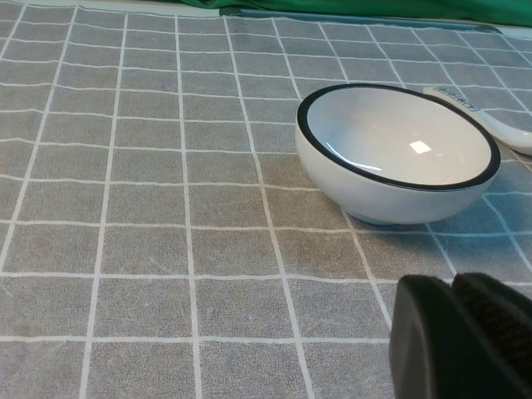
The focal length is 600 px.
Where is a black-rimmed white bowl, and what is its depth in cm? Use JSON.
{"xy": [399, 157], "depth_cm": 37.2}
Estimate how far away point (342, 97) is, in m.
0.376
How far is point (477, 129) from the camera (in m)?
0.353
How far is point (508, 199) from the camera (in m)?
0.387
